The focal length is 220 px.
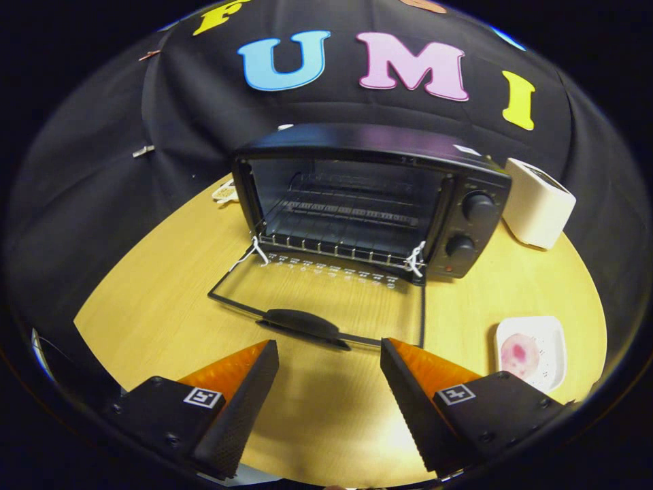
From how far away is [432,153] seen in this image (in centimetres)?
19.1

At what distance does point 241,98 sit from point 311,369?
2.893 ft

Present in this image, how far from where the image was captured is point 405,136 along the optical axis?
0.833 ft

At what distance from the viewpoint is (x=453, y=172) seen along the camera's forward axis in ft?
0.596

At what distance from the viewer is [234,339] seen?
234 mm

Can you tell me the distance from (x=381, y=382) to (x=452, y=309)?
145mm

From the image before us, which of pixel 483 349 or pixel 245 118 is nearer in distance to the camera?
pixel 483 349

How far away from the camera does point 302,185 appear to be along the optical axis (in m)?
0.419

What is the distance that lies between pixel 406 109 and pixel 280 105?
16.07 inches

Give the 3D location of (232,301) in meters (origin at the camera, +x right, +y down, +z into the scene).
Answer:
(-0.118, 0.079, 0.254)

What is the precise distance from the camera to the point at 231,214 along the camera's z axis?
466 millimetres

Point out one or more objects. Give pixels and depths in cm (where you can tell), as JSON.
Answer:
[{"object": "food", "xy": [520, 354]}, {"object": "oven door", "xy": [326, 300], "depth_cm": 27.8}]

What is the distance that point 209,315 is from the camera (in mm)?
262

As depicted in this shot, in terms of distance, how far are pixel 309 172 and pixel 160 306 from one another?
39.4cm

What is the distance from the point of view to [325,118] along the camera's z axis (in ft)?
2.028

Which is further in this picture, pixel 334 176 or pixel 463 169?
pixel 334 176

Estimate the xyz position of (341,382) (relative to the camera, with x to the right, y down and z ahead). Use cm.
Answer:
(1.4, 16.4, 19.1)
